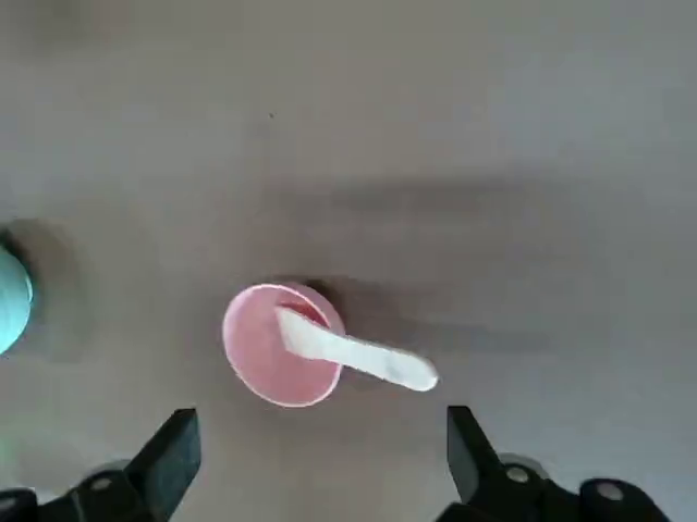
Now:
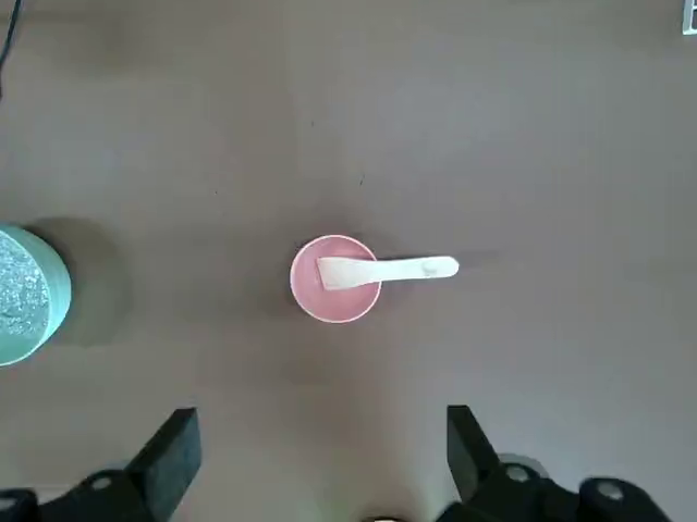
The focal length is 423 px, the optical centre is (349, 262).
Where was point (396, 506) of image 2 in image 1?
out of view
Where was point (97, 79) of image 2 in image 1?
[41, 59]
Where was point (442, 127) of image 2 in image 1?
[465, 124]
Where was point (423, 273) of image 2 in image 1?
[386, 373]
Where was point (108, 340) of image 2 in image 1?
[71, 360]
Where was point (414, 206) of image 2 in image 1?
[413, 248]
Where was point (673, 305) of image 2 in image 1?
out of view
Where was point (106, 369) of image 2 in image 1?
[71, 389]
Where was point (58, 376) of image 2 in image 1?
[33, 386]
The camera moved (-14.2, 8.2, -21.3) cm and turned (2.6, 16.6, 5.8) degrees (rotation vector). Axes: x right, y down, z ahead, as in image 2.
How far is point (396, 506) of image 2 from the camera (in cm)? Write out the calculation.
Same point in image 1: out of view, so can't triangulate
Estimated depth ≈ 69.3 cm
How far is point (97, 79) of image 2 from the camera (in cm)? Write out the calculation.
Same point in image 1: (41, 59)
Lens distortion: small
With the camera's turn undone = (41, 59) rotated by (-2.6, -16.6, -5.8) degrees = (-221, 68)
Disparity in x = -221 - 97 = -318 px
Pixels from centre = -221 - 349 = -570 px
Depth = (focal length × move right - pixels from centre × move ahead) / disparity = (423 × (-14.2) - (-570) × (-21.3)) / (-318) = (-6006.6 - 12141) / (-318) = -18147.6 / (-318) = 57.1 cm
